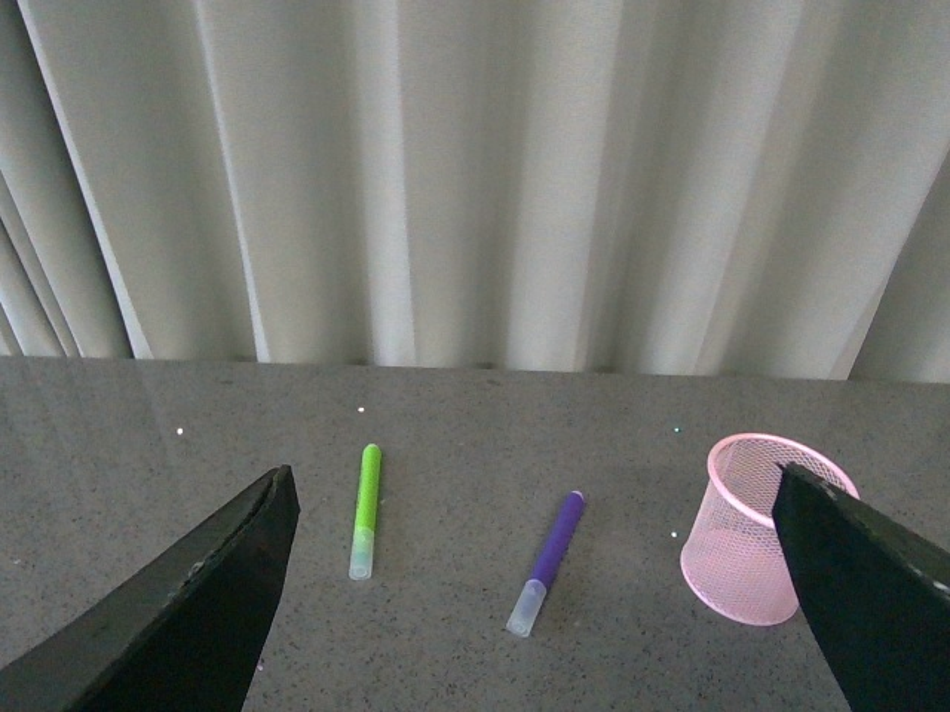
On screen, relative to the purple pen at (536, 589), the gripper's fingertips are higher.
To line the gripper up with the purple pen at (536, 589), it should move 3.4 cm right and 26.4 cm down.
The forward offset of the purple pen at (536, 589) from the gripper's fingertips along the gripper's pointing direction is 19.4 cm.
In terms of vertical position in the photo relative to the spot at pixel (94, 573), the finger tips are further up.
